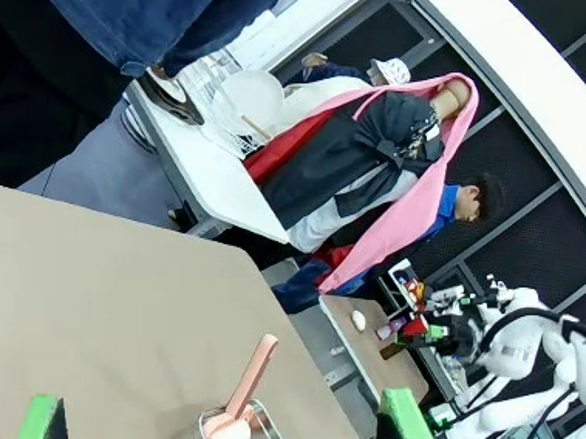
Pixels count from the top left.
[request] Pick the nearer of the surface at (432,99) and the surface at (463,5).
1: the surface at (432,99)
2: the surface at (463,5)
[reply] 1
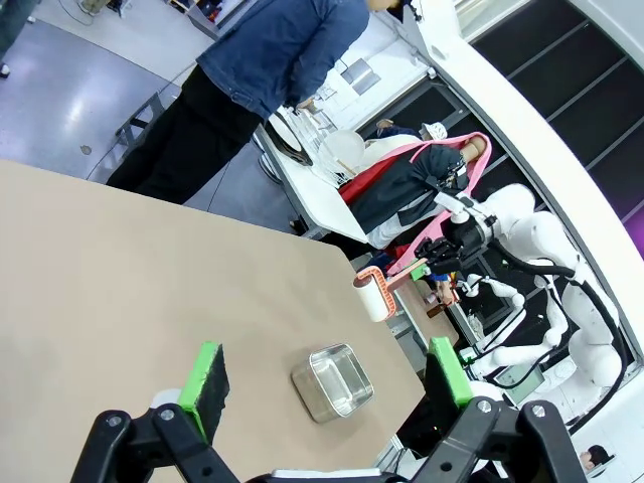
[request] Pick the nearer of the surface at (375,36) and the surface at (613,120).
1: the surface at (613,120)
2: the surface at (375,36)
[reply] 1
